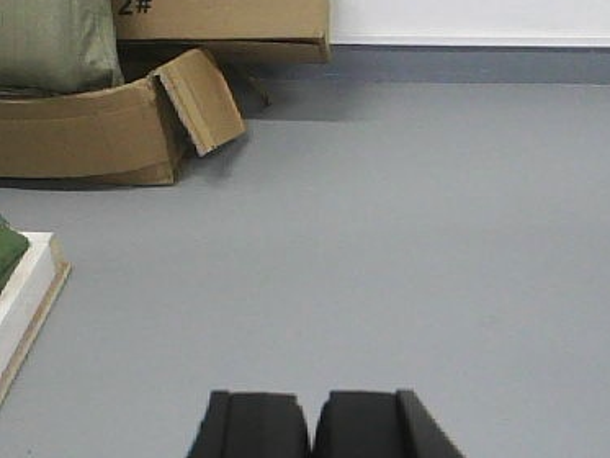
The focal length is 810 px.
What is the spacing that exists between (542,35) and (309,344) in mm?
1213

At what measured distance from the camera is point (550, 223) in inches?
67.27

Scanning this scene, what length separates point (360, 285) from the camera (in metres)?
1.56

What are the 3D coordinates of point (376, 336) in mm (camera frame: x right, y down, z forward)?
(129, 193, 1442)

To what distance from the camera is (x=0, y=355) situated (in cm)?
134.5

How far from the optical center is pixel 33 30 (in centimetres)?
162.6

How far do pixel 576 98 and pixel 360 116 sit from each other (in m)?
0.58

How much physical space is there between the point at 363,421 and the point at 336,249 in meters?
1.53

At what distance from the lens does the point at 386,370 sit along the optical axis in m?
1.37

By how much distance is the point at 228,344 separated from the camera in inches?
56.39

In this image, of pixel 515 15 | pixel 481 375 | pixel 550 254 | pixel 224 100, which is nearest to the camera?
pixel 481 375

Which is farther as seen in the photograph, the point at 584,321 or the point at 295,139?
the point at 295,139

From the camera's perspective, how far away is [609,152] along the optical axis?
193.4 cm

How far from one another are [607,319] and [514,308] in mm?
164

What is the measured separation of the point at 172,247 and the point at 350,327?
44.1 cm

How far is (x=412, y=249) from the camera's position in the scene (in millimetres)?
1648

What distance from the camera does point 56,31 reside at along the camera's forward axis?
5.363 feet

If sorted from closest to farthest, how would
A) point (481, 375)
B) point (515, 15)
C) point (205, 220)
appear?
1. point (481, 375)
2. point (205, 220)
3. point (515, 15)

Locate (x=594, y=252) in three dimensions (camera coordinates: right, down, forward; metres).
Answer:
(0.581, 0.048, 1.622)

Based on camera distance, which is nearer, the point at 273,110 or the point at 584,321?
the point at 584,321

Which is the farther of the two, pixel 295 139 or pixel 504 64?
pixel 504 64

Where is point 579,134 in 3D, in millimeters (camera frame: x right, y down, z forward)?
(682, -234, 2009)

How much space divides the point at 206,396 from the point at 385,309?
40.0 cm
